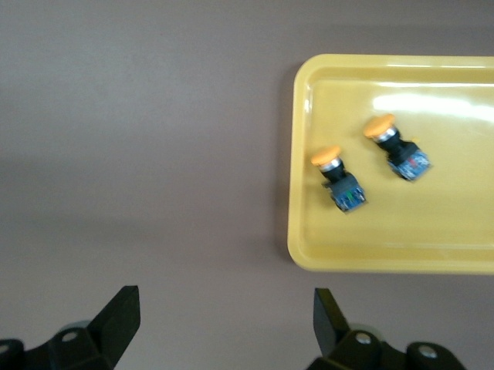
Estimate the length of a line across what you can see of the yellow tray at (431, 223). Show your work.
Physical size ≈ 26.8 cm
Edges: (390, 270), (394, 55)
Apparent size = √((394 − 390)² + (270 − 55)²) = 215 px
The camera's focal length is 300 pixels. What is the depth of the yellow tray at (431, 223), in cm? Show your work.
Distance from the camera = focal length × physical size ÷ apparent size = 300 × 26.8 ÷ 215 = 37.4 cm
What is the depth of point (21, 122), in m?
0.380
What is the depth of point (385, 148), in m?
0.365
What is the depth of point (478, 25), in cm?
35.6
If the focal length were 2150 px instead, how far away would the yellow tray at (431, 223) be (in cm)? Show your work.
Distance from the camera = focal length × physical size ÷ apparent size = 2150 × 26.8 ÷ 215 = 268.0 cm
